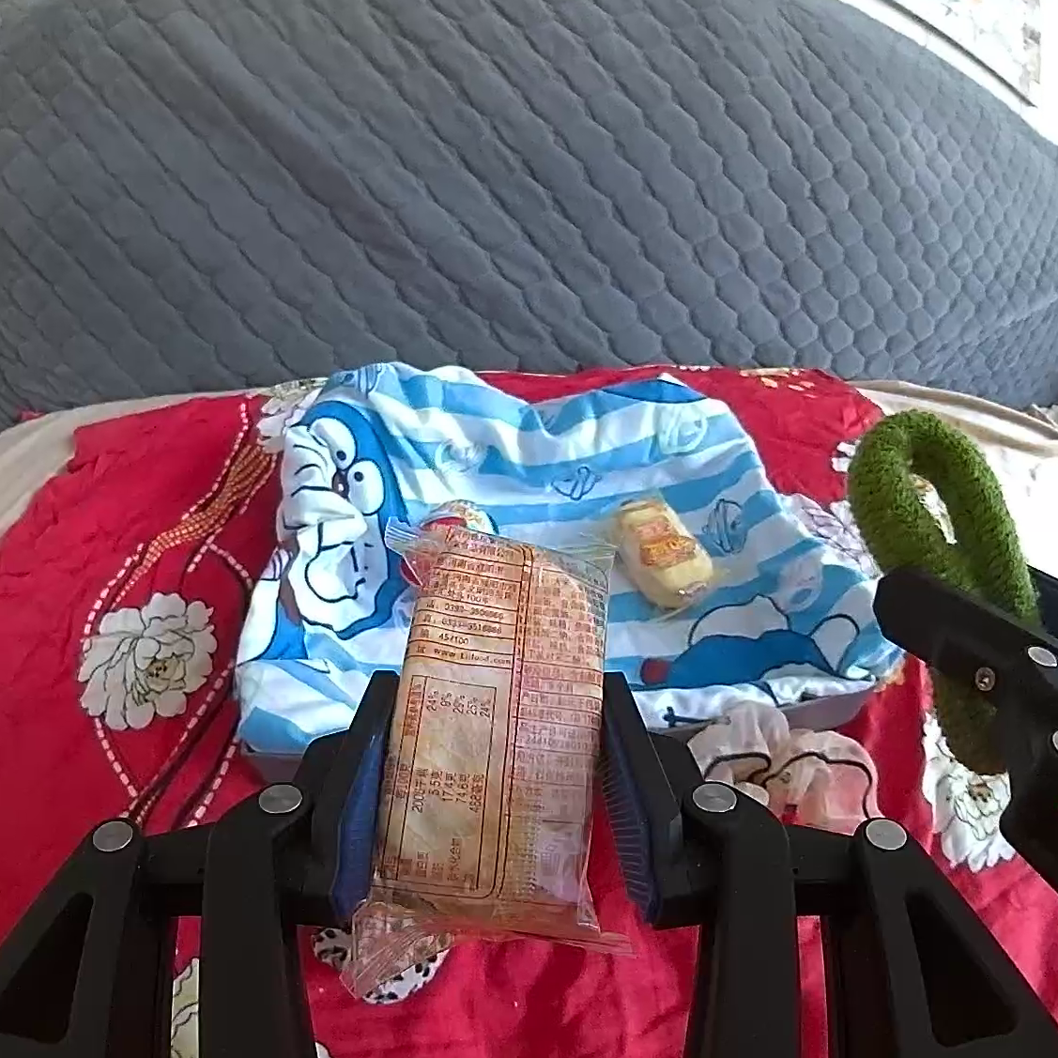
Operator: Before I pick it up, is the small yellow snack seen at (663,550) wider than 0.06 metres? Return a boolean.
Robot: False
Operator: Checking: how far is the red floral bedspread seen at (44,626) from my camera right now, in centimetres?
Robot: About 26.6 centimetres.
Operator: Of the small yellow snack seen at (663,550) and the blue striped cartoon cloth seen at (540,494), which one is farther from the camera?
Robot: The blue striped cartoon cloth.
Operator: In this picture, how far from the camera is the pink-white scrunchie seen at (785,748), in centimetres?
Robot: About 20.1 centimetres.
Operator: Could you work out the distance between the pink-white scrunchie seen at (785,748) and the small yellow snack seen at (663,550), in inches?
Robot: About 5.6 inches.
